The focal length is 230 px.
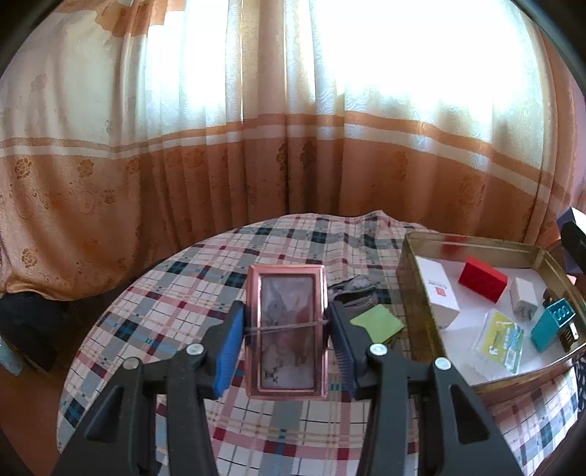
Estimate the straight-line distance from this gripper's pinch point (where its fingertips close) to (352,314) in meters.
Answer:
0.071

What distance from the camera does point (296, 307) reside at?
11.0 centimetres

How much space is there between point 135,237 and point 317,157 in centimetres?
96.3

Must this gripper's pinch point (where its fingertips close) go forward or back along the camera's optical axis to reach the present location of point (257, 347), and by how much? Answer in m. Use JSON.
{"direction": "back", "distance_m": 0.028}

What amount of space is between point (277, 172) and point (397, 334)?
20.80 inches

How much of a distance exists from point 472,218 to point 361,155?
0.987 ft

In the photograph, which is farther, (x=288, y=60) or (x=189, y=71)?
(x=189, y=71)

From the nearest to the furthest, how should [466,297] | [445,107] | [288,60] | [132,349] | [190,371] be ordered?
[190,371]
[132,349]
[466,297]
[445,107]
[288,60]

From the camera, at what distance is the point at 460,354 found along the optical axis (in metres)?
0.137

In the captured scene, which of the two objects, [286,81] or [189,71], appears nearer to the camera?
[286,81]

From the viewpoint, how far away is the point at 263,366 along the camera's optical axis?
99 millimetres

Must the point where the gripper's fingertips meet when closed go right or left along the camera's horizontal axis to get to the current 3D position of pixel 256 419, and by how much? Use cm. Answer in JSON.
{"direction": "left", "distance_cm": 2.0}

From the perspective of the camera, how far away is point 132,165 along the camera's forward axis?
2.820 ft

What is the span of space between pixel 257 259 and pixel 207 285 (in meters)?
0.073

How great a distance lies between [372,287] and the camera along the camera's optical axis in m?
0.193

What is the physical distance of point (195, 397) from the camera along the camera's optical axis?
5.2 cm

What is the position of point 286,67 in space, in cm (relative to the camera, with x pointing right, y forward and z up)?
(0.1, 43.7, 47.4)

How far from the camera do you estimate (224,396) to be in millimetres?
137

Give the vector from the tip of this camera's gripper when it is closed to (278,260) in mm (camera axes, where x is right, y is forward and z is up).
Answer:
(-10, 151, 23)

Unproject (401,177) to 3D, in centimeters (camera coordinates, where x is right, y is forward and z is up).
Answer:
(26.9, 45.3, 17.1)

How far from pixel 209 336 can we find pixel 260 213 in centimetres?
60.8

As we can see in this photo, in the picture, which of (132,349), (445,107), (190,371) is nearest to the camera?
(190,371)

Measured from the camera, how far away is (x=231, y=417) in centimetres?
12.2

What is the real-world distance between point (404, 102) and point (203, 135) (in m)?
0.652

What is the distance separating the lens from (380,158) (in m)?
0.472

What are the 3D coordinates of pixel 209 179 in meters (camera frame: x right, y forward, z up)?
(-0.277, 0.747, 0.255)

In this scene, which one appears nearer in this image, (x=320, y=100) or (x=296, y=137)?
(x=320, y=100)
